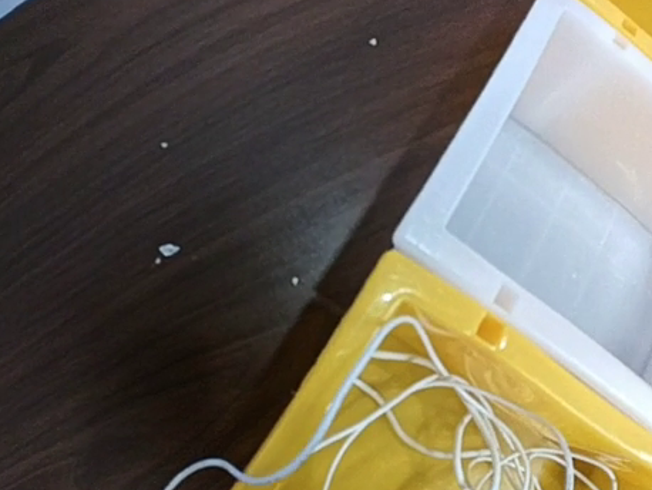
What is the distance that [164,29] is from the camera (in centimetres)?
21.4

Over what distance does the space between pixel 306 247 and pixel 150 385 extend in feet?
0.289

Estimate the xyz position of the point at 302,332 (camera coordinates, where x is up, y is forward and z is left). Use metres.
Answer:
(-0.036, 0.194, 0.010)

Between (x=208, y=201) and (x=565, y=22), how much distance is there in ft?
0.528

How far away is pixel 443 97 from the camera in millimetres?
221

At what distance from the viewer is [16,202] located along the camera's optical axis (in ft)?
0.630

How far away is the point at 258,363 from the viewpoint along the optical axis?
19.0 centimetres

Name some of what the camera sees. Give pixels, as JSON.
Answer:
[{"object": "thin white cable", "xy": [467, 452]}]

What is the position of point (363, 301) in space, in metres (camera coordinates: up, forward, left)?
(-0.014, 0.121, -0.010)

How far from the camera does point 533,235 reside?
0.210 metres

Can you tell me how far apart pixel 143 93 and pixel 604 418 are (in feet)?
0.742

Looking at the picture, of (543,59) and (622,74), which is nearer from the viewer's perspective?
(622,74)

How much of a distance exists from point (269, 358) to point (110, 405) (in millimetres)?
72

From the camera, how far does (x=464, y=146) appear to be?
0.428ft

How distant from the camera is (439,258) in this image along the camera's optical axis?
0.407 feet

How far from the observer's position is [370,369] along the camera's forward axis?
19.2cm

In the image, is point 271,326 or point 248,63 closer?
point 271,326
